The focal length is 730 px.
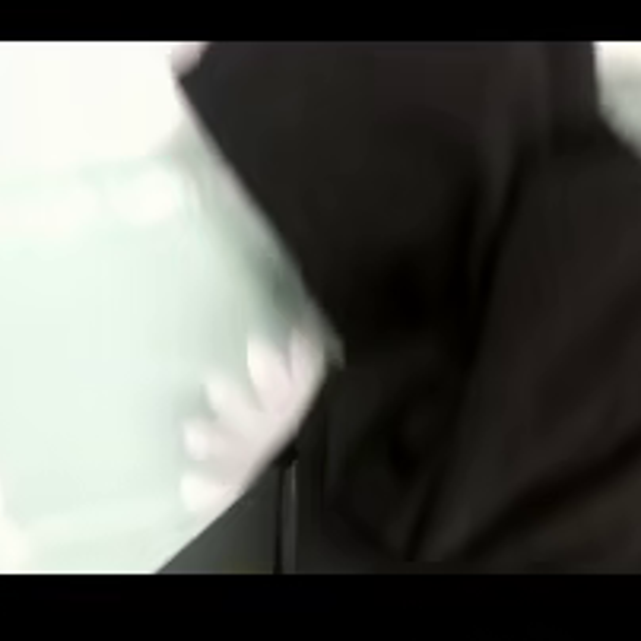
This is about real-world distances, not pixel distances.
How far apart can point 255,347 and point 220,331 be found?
16 millimetres

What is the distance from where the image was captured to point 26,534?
300mm

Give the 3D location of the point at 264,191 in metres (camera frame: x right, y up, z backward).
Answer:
(-0.021, 0.048, -0.272)

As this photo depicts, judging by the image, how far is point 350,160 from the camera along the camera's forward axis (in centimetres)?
26.9

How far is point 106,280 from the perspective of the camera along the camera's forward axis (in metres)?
0.287

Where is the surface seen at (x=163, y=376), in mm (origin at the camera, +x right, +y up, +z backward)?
(-65, -23, -297)

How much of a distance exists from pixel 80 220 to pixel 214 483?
0.123 meters

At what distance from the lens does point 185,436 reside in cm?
30.2

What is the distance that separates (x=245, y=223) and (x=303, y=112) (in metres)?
0.049

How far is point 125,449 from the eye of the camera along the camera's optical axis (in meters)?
0.300

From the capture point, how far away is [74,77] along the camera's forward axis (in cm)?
27.3

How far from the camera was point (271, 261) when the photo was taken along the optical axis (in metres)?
0.292

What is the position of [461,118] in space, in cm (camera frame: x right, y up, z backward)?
(5.0, 7.2, -26.8)

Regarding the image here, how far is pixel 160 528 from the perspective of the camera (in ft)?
1.013

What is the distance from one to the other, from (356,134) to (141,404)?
0.453 ft

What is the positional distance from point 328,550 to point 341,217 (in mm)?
157

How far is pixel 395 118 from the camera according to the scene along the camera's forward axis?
0.267 metres

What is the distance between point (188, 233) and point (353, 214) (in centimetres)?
6.6
